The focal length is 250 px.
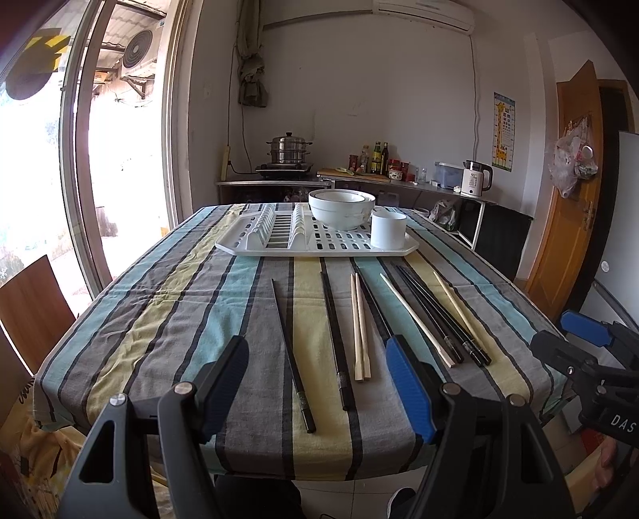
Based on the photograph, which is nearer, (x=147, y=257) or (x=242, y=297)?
(x=242, y=297)

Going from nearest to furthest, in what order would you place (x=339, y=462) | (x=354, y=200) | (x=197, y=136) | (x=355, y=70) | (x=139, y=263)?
(x=339, y=462) → (x=139, y=263) → (x=354, y=200) → (x=197, y=136) → (x=355, y=70)

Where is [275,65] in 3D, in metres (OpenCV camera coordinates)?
(-0.316, -1.640, 1.384)

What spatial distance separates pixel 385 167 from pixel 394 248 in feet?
4.819

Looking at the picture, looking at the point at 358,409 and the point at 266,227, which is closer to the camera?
the point at 358,409

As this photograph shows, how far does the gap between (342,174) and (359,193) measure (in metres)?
0.889

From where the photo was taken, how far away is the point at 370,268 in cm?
40.0

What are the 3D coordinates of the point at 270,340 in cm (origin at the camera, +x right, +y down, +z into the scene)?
(-4.7, 6.8, 24.7)

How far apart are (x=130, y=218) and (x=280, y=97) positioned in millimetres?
1989

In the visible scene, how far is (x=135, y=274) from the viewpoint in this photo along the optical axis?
349mm

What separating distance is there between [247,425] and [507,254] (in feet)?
7.406

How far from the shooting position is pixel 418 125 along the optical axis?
1495mm

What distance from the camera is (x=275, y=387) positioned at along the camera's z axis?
0.195 meters

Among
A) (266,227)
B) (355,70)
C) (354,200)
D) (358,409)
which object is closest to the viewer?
(358,409)

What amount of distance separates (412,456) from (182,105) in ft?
5.104

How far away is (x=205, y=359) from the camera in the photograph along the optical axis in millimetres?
214

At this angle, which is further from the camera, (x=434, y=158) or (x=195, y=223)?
(x=434, y=158)

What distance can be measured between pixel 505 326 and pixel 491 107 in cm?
211.4

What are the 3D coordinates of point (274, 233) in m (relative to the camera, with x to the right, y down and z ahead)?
(-0.089, -0.089, 0.522)

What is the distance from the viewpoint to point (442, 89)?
1.307 meters

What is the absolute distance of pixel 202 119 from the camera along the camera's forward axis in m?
1.103

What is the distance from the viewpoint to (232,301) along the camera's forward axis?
0.305 meters

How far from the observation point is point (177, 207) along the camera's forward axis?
1210 mm
